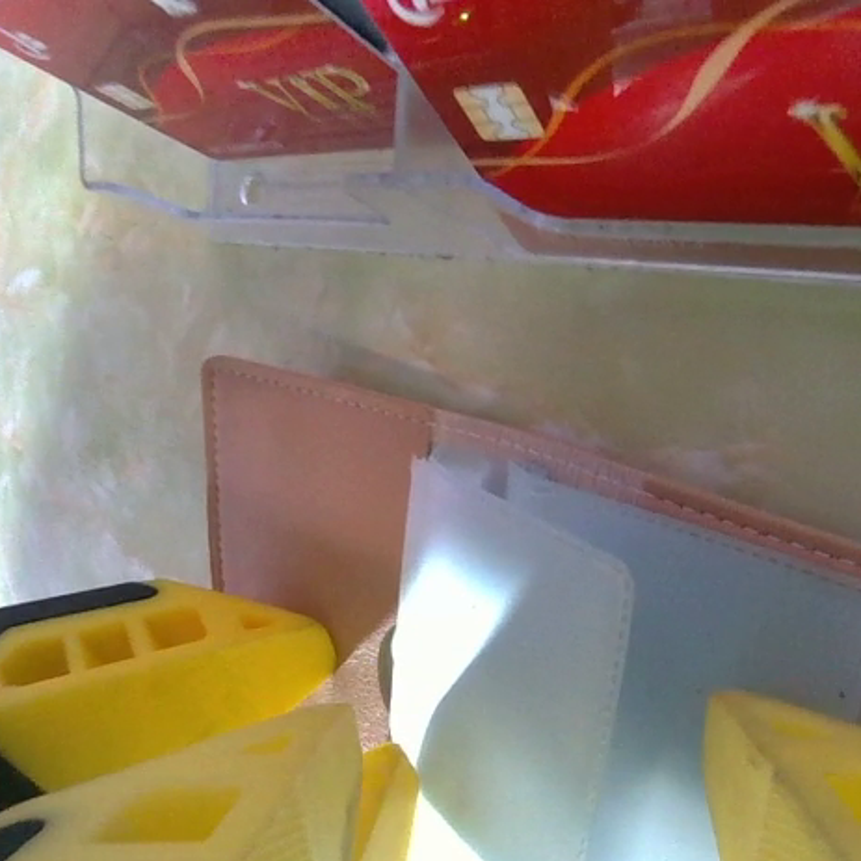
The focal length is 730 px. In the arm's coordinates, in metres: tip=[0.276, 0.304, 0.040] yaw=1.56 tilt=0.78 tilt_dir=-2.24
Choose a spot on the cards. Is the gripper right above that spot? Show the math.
Cards: at (809, 131)
Where the gripper would land: (605, 693)
Error right in the picture: about 0.036 m
Error up in the picture: about 0.067 m
Picture right, in the arm's axes = (cos(yaw), sin(yaw)) = (cos(1.56), sin(1.56)) = (0.011, 1.000)
Picture up, in the arm's axes = (-sin(yaw), cos(yaw)) = (-1.000, 0.011)
Move = error right * picture right + error up * picture up = 0.036 * (0.011, 1.000) + 0.067 * (-1.000, 0.011) = (-0.067, 0.037) m
Goal = tip + move = (0.276, 0.304) + (-0.067, 0.037) = (0.209, 0.341) m
Length of the move = sqrt((-0.067)^2 + 0.037^2) = 0.077 m
Lined up (within 0.02 m)? 0.077 >= 0.02, so no
